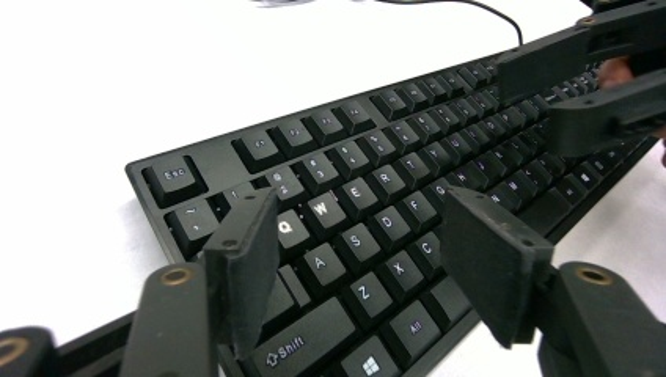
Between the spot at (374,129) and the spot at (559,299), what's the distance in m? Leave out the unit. 0.133
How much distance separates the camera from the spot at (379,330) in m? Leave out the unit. 0.126
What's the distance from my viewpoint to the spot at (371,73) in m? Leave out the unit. 0.242
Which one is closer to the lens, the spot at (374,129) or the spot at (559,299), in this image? spot at (559,299)
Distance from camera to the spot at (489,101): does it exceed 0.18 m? yes
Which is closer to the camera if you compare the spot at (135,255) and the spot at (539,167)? spot at (135,255)
